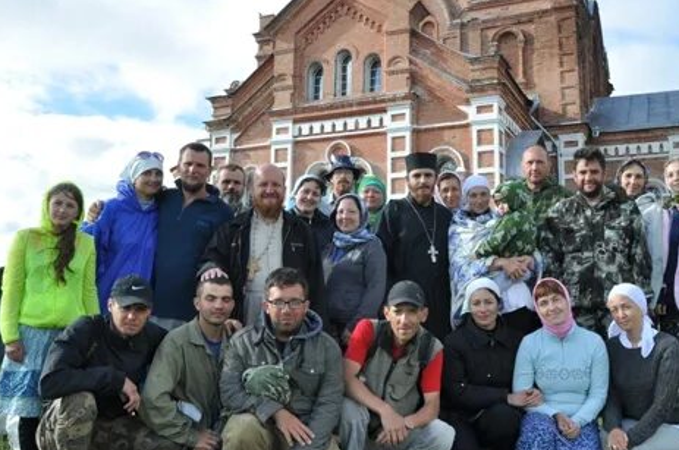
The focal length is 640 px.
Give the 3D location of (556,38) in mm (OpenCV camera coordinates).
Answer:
(7220, -6196, 20790)

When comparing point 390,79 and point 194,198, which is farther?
point 390,79

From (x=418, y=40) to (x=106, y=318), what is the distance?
611 inches

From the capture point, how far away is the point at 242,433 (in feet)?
11.1

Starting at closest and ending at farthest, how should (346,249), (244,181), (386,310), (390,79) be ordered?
(386,310) < (346,249) < (244,181) < (390,79)

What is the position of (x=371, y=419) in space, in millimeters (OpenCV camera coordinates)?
(191, 1143, 3728)

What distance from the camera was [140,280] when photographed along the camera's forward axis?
365cm

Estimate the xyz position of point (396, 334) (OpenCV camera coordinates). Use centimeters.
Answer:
(34, 66, 378)

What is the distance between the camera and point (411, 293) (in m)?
3.69

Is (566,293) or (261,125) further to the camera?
(261,125)

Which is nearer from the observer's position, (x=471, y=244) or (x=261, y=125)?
(x=471, y=244)

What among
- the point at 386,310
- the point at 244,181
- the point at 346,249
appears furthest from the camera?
the point at 244,181

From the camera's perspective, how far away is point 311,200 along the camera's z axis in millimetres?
4711

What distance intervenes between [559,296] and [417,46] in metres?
14.9

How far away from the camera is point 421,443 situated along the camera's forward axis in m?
3.71

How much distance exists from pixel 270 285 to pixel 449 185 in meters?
2.00

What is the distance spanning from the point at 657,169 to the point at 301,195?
1823 cm

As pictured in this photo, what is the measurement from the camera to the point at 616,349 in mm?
3969

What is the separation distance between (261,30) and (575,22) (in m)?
11.0

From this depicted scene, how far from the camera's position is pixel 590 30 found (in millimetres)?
24053

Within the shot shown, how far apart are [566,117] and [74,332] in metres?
19.3

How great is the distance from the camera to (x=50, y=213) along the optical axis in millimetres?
4054

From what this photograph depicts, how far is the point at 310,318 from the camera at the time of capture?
12.3 ft
